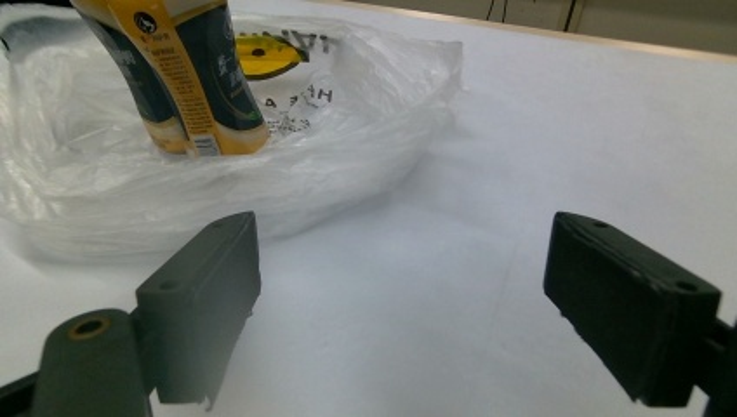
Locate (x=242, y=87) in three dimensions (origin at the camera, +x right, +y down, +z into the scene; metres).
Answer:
(-0.080, -0.079, 0.242)

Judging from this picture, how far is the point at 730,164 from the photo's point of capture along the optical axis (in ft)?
0.821

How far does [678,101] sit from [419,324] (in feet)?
0.966

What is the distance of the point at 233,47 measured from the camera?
0.230m

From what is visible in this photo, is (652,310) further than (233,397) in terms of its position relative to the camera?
No

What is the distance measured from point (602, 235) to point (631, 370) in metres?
0.027

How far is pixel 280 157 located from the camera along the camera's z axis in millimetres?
255

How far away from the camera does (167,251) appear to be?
231mm

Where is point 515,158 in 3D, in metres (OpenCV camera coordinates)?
(0.106, -0.036, 0.270)

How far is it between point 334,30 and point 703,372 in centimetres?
34.3

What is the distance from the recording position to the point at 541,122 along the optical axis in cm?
29.8

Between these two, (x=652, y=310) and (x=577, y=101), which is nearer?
(x=652, y=310)

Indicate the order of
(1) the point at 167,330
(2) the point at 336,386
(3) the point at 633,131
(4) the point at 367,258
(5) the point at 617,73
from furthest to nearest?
(5) the point at 617,73 > (3) the point at 633,131 > (4) the point at 367,258 > (2) the point at 336,386 > (1) the point at 167,330

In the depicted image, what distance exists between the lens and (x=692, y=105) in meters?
0.299

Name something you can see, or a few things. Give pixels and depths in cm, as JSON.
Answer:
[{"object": "bag", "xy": [261, 174], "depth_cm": 25.1}]

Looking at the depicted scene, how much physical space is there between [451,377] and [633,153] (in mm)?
214

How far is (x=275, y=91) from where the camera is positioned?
347 millimetres

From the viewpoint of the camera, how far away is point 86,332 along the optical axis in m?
0.060
